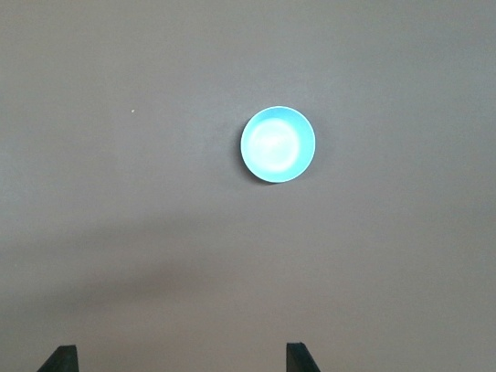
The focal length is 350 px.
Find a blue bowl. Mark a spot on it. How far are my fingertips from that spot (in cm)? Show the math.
Where the fingertips would meet: pixel (182, 349), depth ≈ 16.4 cm
Blue bowl: pixel (278, 142), depth ≈ 59.7 cm
Ahead = object depth − fingertip depth = 59.7 − 16.4 = 43.3 cm
Right of the fingertips ≈ 13.3 cm
Down from the fingertips ≈ -19.3 cm
Total distance = √(ahead² + right² + down²) = √(43.3² + 13.3² + (-19.3)²) = 49.2 cm
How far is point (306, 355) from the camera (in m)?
0.134
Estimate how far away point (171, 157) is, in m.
0.605
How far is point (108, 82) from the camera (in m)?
0.586
